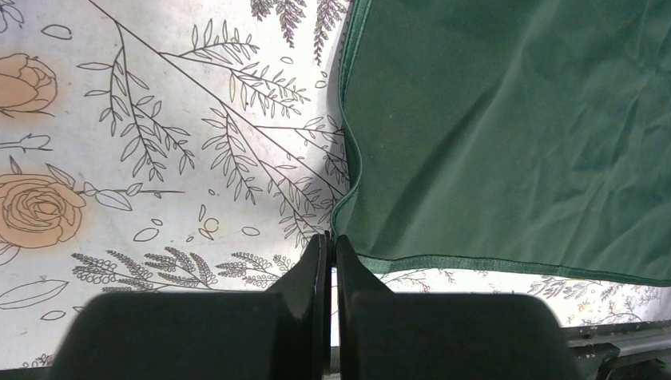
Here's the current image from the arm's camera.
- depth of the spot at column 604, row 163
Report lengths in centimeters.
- It's roughly 25 centimeters from the lens.
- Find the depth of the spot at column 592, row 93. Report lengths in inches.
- Depth: 9 inches.
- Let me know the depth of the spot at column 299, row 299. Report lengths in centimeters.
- The camera is 8 centimeters from the spot at column 299, row 299.
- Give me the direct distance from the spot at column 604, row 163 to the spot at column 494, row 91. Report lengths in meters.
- It's about 0.13 meters.
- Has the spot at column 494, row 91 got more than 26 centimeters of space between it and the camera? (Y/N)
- N.
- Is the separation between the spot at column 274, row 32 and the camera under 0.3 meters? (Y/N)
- Y.
